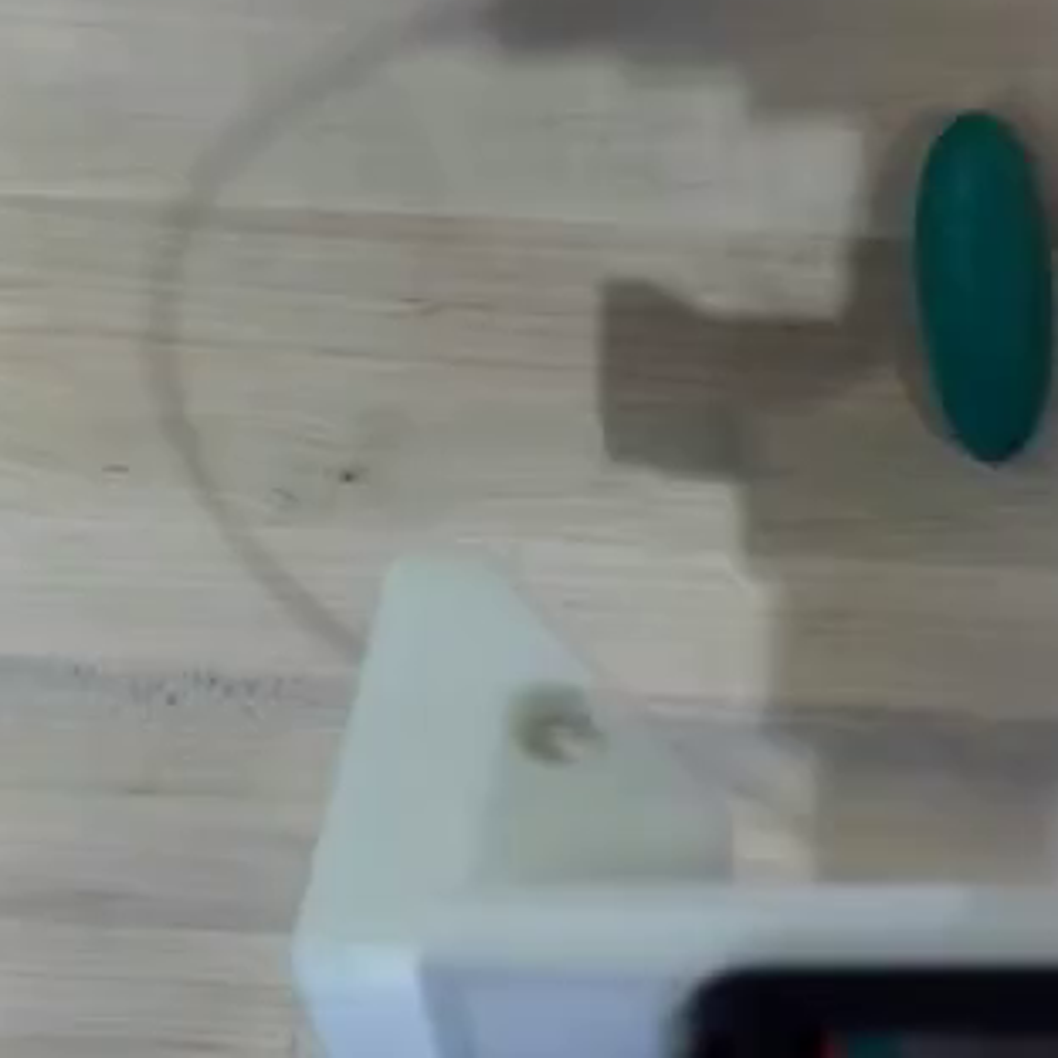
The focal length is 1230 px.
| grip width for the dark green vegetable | 0.03 m |
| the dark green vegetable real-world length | 0.09 m |
